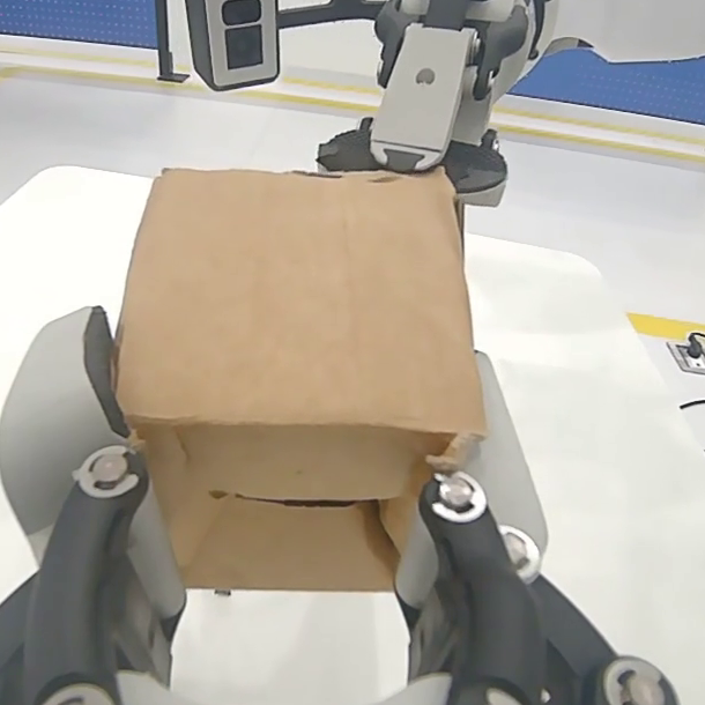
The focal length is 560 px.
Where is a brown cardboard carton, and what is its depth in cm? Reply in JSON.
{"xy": [298, 375], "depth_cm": 9.8}
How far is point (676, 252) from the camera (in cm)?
194.8
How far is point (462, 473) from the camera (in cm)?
9.5
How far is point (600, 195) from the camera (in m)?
2.266
